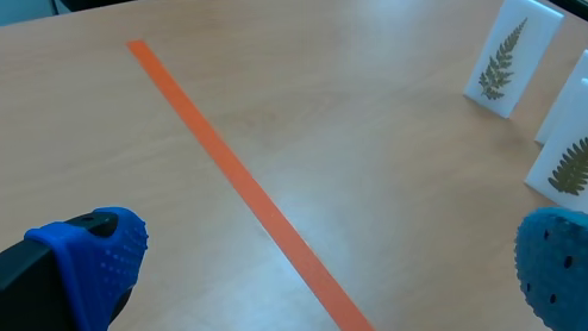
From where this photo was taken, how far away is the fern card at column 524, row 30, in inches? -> 17.1 inches.
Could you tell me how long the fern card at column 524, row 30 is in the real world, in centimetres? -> It measures roughly 11.0 centimetres.
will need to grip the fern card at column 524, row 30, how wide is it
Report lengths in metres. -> Best guess: 0.052 metres.
